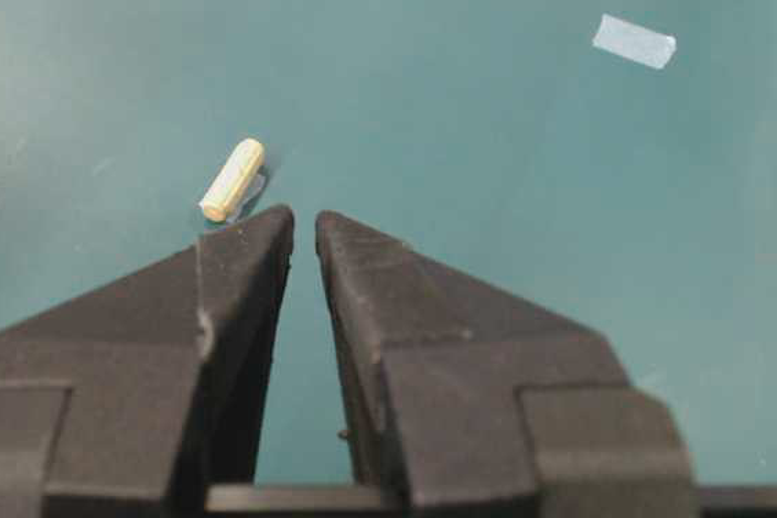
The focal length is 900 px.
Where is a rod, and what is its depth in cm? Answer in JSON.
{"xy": [233, 179], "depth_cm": 23.0}
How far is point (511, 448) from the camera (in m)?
0.078
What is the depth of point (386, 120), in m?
0.259
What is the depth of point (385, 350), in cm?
8.9
